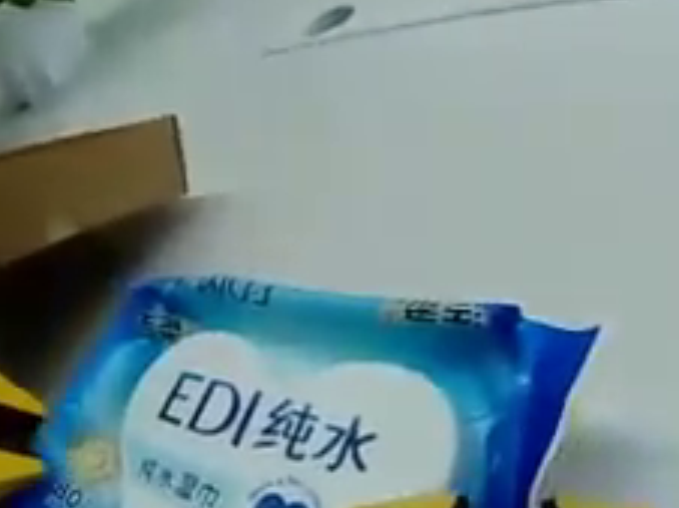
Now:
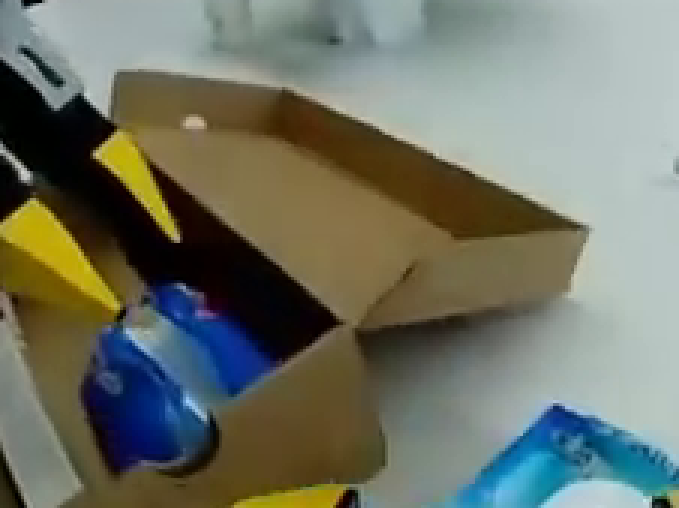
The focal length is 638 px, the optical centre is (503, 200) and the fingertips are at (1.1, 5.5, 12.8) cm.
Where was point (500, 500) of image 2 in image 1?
[91, 408]
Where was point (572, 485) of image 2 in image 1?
[159, 359]
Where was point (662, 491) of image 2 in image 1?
[244, 324]
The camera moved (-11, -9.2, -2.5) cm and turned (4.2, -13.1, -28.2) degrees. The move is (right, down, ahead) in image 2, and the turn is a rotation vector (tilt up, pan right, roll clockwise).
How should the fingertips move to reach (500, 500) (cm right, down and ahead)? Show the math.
Match in image 1: (91, 408)
Lens distortion: too large to triangulate
Depth ≈ 21.6 cm
Right of the camera ≈ -0.1 cm
Down from the camera ≈ 11.0 cm
From the fingertips = (right, down, depth) - fingertips = (-0.1, 11.0, 21.6) - (1.1, 5.5, 12.8) = (-1.2, 5.5, 8.8) cm
Between the fingers? no
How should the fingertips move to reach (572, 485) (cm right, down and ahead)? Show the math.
Match in image 1: (159, 359)
Lens distortion: too large to triangulate
Depth ≈ 22.5 cm
Right of the camera ≈ 2.6 cm
Down from the camera ≈ 10.9 cm
From the fingertips = (right, down, depth) - fingertips = (2.6, 10.9, 22.5) - (1.1, 5.5, 12.8) = (1.5, 5.4, 9.7) cm
Between the fingers? no
